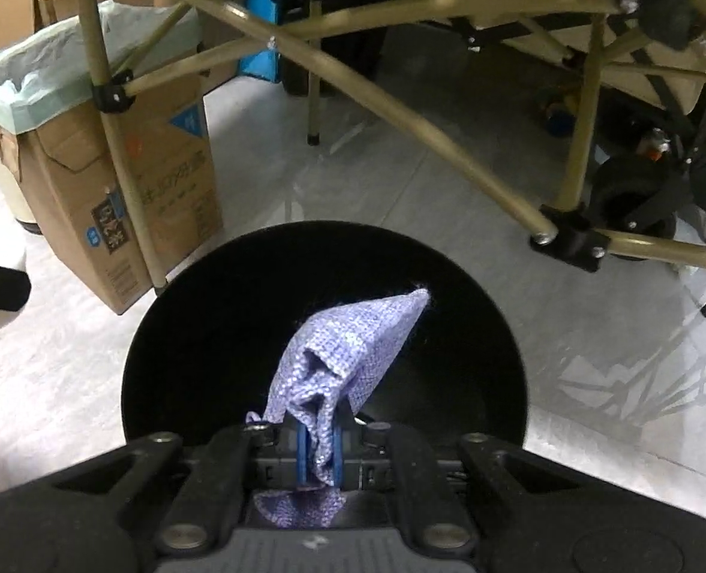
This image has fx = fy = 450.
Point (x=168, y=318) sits 25.1 centimetres from the camera.
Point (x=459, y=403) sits 30.1 centimetres from the camera.
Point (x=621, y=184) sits 61.6 centimetres from the camera.
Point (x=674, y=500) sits 43.3 centimetres from the camera.
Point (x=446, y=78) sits 107.2 centimetres from the camera.
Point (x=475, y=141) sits 88.4 centimetres from the camera.
